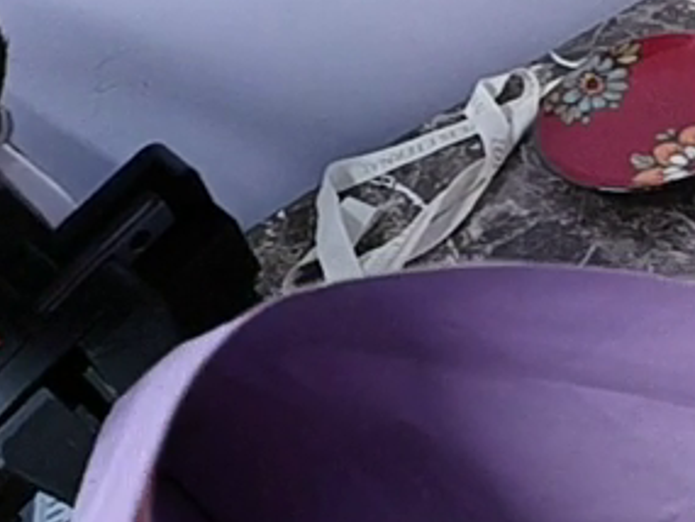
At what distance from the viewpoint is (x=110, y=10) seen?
1.877ft

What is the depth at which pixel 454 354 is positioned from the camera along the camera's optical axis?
89 mm

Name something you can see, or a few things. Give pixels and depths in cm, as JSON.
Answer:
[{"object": "red flowered plate", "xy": [649, 110], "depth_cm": 50.8}]

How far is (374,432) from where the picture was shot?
0.337 feet

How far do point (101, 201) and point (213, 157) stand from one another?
486 mm

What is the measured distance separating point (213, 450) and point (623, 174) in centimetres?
41.8

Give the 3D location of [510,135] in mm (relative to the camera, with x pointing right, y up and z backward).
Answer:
(111, 86, -558)

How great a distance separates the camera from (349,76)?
0.64 m

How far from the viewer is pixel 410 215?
1.856 ft

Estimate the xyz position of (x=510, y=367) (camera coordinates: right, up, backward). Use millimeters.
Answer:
(18, -11, -88)

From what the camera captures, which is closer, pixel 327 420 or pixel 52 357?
pixel 327 420

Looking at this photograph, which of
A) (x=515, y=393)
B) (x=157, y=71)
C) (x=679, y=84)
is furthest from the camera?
(x=157, y=71)

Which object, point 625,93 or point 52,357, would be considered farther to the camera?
point 625,93

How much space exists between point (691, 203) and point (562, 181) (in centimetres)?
9.0

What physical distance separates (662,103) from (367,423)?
0.47 m

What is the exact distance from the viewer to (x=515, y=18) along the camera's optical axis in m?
0.65

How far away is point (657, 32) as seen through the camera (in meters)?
0.53

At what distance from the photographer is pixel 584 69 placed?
556 millimetres
